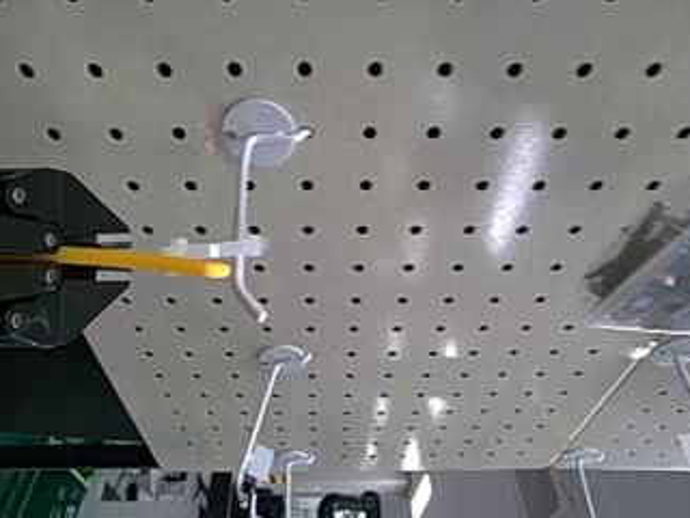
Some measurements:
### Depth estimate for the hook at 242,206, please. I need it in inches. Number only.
7.0

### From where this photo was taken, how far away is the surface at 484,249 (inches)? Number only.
10.7

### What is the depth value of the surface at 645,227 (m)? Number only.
0.148

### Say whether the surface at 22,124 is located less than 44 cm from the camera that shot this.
yes

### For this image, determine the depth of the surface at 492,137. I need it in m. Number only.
0.222

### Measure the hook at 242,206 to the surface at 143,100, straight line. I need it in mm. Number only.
72

